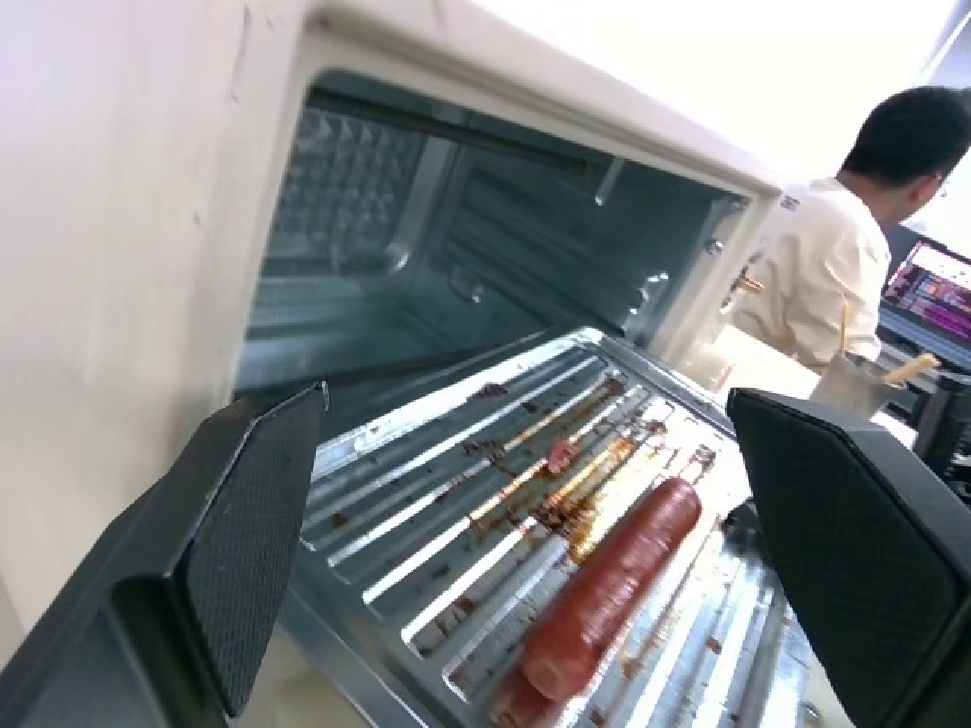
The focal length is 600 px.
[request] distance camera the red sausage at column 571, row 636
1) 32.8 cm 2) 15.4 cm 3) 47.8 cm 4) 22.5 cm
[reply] 2
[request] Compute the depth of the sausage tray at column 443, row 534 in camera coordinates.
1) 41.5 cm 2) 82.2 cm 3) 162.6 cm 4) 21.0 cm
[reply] 4
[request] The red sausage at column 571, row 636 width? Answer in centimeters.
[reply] 1.8 cm
